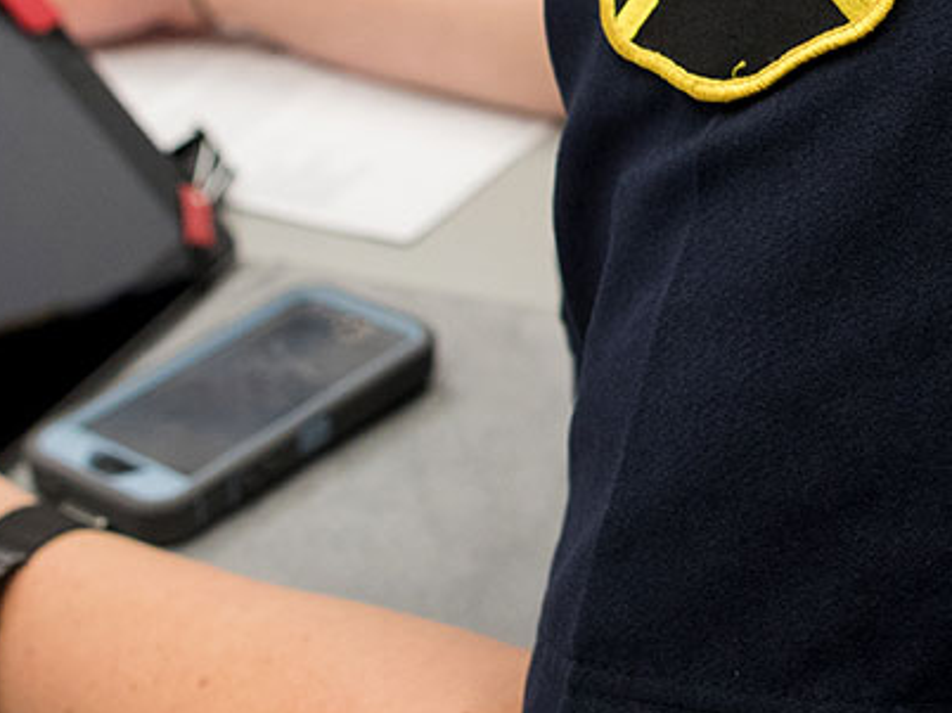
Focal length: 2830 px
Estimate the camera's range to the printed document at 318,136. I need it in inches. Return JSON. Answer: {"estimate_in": 42.9}
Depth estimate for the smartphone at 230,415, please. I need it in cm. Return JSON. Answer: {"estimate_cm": 91.1}
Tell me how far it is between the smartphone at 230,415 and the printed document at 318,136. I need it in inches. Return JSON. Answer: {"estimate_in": 7.9}
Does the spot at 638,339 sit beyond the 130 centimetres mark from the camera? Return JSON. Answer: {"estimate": false}
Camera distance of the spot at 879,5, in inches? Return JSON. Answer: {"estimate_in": 27.3}
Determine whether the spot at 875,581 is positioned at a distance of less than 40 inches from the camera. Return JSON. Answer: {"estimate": true}
